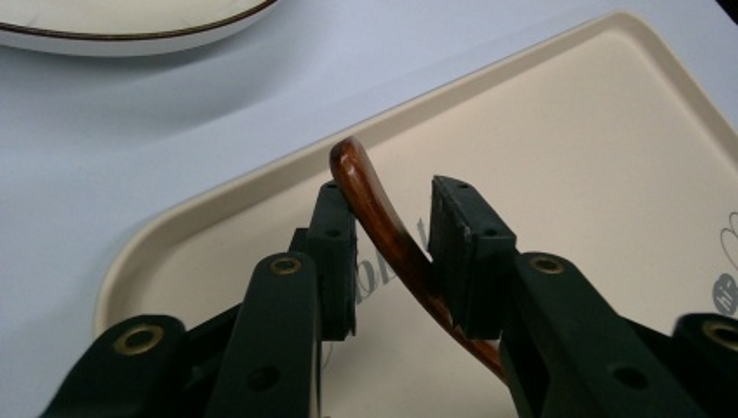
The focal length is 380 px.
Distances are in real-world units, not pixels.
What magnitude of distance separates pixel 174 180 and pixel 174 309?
4.4 cm

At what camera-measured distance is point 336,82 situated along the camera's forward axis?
0.17 m

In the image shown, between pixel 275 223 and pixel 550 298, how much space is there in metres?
0.09

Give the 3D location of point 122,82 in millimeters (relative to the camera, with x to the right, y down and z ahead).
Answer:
(-87, -45, 133)

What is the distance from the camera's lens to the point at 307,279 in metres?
0.07

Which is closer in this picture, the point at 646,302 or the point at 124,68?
the point at 124,68

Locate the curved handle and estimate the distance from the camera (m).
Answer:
(375, 204), 0.090 m

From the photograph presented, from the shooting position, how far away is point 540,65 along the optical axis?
0.23 metres

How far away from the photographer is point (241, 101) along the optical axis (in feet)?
0.48

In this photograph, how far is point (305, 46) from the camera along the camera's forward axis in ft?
0.55

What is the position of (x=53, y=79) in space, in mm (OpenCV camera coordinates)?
(-105, -43, 124)

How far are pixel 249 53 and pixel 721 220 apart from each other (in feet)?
0.99

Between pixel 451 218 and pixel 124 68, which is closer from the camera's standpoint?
pixel 451 218

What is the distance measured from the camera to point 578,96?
23.1 centimetres

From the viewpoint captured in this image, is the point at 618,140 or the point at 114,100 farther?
the point at 618,140

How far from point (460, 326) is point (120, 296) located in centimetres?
9.0

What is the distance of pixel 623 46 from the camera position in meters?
0.28

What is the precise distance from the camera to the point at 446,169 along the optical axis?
0.560 feet
